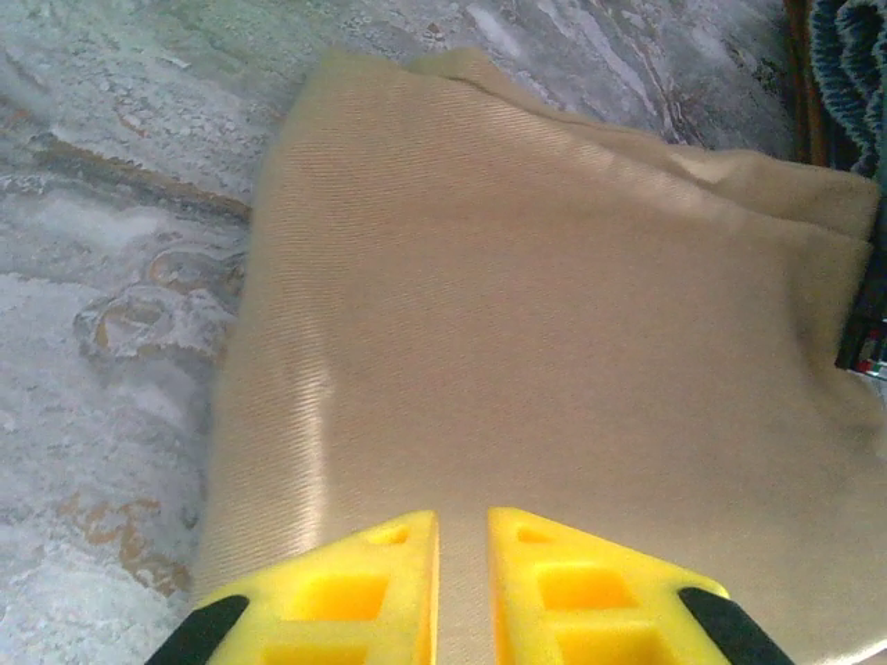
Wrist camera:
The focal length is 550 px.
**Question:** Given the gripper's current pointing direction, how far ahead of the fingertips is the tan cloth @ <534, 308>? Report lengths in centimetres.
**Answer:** The tan cloth @ <534, 308>: 14.2 centimetres.

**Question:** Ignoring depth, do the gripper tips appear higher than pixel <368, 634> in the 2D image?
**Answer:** Yes.

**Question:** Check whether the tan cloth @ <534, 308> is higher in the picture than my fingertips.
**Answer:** Yes.

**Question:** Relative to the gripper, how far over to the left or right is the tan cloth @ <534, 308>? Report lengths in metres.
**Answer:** Best guess: 0.032 metres right.

